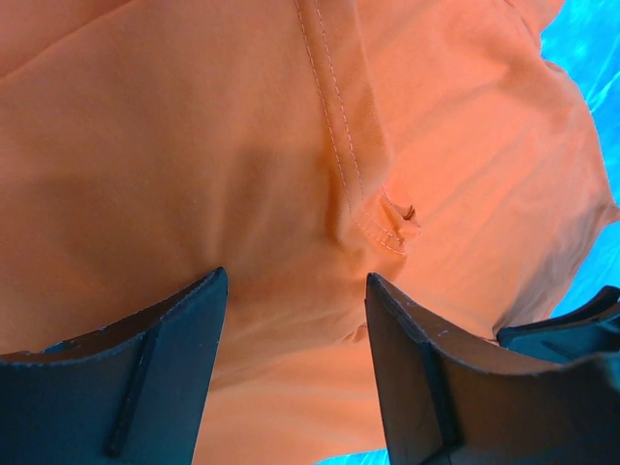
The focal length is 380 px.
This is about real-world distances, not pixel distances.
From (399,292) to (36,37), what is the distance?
0.12m

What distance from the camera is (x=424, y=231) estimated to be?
0.22 metres

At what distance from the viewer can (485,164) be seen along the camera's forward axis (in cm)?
23.3

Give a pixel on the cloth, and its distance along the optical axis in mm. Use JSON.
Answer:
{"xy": [242, 145], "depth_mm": 131}

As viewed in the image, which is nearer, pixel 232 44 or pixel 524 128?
pixel 232 44

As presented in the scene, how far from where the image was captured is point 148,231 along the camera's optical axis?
12.4 cm

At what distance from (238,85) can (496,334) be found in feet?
1.14

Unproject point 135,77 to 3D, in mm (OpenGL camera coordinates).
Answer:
(-48, 44, -104)

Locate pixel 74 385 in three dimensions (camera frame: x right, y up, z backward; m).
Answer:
(-0.036, -0.023, -0.057)

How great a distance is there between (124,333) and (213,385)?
93mm

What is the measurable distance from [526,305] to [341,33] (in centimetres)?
36.3

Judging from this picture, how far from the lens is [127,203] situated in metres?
0.12

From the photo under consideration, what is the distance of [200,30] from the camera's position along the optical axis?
108 millimetres

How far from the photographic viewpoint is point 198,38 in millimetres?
108

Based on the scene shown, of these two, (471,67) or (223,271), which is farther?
(471,67)

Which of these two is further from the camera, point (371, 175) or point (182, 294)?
point (371, 175)

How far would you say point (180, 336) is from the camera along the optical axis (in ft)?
0.33

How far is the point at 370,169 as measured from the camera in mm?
165
